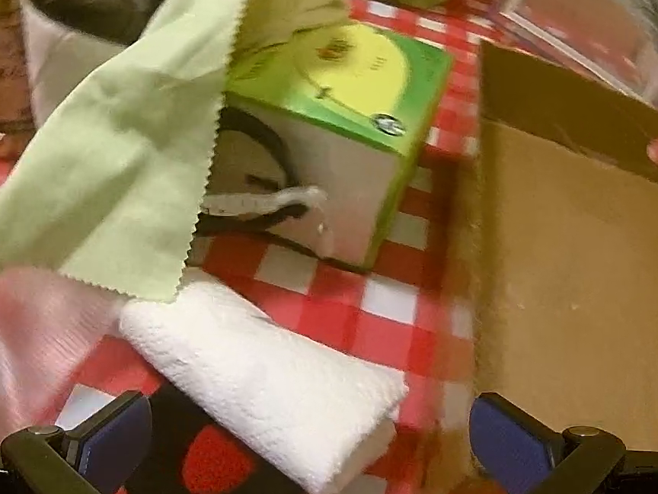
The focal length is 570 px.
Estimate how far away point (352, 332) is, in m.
0.273
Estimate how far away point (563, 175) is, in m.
0.401
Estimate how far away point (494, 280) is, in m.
0.311
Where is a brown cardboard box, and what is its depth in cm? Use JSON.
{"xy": [626, 302], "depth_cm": 32.0}
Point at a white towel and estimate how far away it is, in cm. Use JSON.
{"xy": [313, 408], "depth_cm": 19.4}
